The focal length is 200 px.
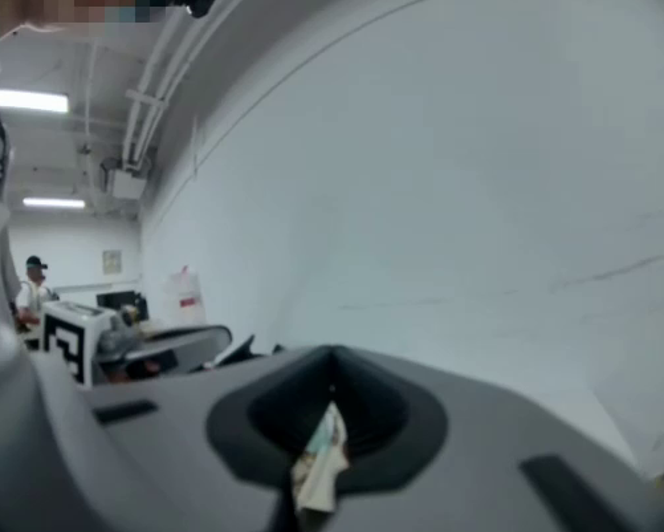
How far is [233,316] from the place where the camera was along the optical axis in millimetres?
1096

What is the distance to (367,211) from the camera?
599 mm

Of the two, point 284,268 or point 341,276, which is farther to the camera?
point 284,268

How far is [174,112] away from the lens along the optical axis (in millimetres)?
1920

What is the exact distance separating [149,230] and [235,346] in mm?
3272

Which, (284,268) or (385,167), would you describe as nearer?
(385,167)

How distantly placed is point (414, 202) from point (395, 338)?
406 millimetres

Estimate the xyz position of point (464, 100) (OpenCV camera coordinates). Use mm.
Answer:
(379, -462, 394)

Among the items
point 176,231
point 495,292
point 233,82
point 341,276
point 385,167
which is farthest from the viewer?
point 176,231

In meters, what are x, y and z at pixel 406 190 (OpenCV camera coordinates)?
(0.213, -0.215, 0.527)

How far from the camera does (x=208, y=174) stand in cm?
120.9

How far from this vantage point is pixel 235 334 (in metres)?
1.11

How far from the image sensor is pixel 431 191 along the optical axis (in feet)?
1.61

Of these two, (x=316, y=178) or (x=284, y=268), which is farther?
(x=284, y=268)

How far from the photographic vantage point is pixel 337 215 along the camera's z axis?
66.1 centimetres

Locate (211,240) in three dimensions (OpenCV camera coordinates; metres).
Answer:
(-0.804, -0.159, 1.203)

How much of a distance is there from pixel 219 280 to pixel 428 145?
4.218 feet

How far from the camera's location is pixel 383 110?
0.53 metres

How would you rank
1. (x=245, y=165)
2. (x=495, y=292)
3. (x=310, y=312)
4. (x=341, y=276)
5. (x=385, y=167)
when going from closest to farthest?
(x=495, y=292), (x=385, y=167), (x=341, y=276), (x=310, y=312), (x=245, y=165)

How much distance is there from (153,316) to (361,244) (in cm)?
428.8

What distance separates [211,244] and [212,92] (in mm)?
1498

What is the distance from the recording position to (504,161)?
1.221ft

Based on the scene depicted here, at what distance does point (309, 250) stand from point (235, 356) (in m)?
0.44
